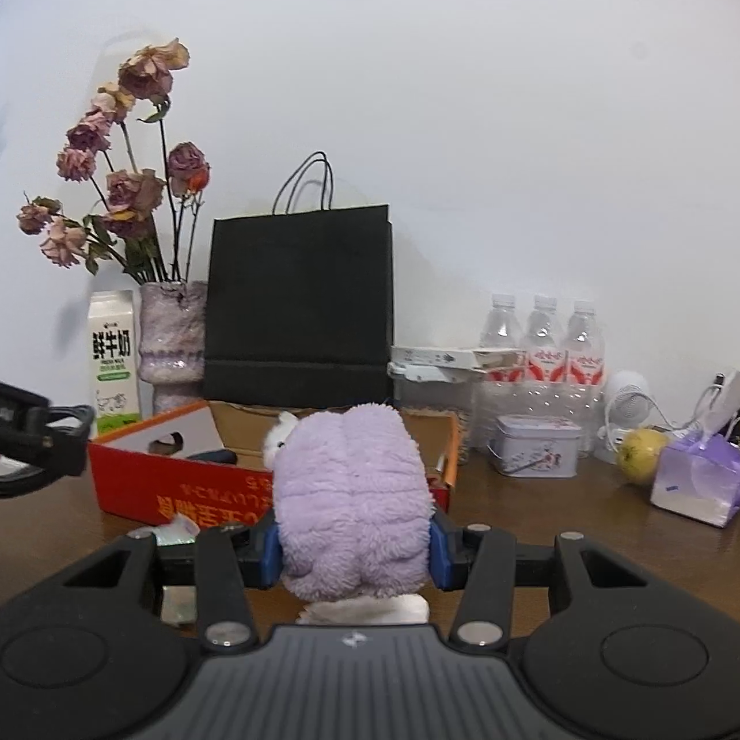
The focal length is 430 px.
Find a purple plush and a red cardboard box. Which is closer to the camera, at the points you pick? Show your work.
Purple plush: pixel (349, 489), depth ≈ 12.0 cm
Red cardboard box: pixel (145, 486), depth ≈ 33.5 cm
Compare the depths: 12.0 < 33.5
Closer: purple plush
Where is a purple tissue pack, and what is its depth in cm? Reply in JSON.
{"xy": [698, 484], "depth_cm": 33.2}
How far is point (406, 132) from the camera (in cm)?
56.4
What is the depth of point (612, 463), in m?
0.525
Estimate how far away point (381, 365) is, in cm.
51.9
